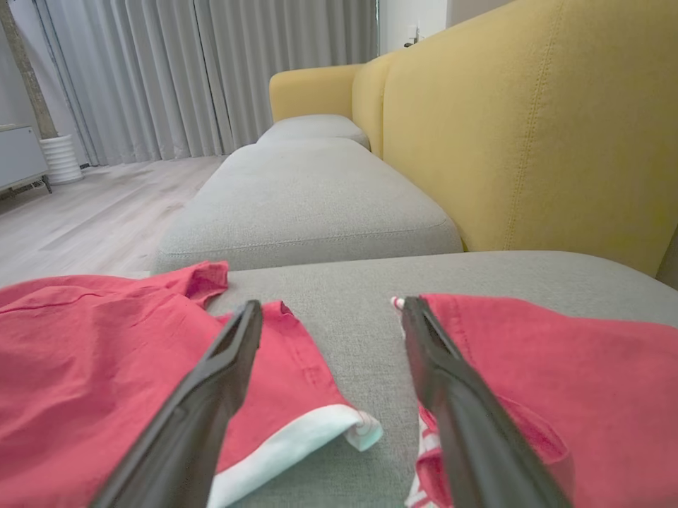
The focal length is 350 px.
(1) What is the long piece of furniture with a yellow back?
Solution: Sofa
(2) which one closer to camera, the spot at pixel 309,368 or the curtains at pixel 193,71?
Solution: the spot at pixel 309,368
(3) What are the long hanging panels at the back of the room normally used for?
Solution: They are normally used to cover a window and block light or give privacy.
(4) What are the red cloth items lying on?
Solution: They are lying on the grey seat cushions of a sofa.
